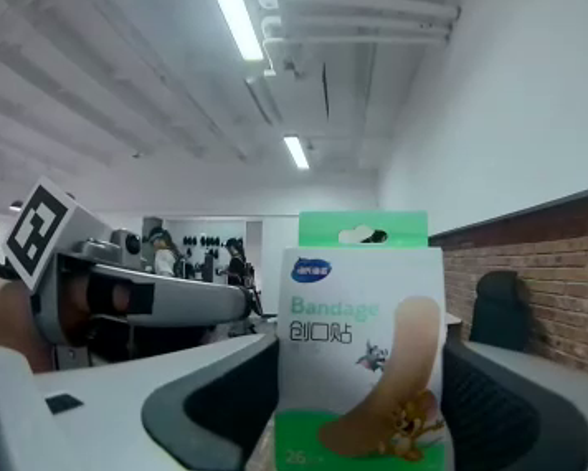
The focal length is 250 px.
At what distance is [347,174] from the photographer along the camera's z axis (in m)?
5.121

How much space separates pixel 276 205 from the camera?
212.87 inches

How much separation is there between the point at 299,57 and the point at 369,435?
262.6 centimetres

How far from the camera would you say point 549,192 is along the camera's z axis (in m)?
0.580

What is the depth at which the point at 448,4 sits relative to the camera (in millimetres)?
1143

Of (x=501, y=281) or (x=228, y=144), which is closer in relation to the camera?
(x=501, y=281)

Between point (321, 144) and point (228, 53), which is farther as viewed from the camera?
point (321, 144)

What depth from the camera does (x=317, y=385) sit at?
8.7cm

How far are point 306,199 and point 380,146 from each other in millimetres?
1933

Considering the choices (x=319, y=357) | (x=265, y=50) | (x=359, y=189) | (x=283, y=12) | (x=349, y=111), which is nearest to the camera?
(x=319, y=357)

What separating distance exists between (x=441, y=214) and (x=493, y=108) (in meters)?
0.968

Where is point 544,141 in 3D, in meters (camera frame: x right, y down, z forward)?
(0.906, -0.349, 0.573)

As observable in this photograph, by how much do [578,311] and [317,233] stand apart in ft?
3.816

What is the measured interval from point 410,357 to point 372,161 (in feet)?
16.976

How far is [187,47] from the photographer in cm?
244.0

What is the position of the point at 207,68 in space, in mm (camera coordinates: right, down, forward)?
(-1208, -2046, 2826)

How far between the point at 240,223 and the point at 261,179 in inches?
44.19

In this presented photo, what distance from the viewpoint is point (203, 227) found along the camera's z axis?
6013mm

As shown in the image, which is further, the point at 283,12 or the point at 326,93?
the point at 326,93

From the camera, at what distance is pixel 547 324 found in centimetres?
70.3

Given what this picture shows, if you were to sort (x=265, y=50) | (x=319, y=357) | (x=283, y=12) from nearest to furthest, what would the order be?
(x=319, y=357) → (x=283, y=12) → (x=265, y=50)

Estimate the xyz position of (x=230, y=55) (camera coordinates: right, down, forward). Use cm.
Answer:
(-85.9, -205.5, 257.0)

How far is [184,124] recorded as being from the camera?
430.3cm
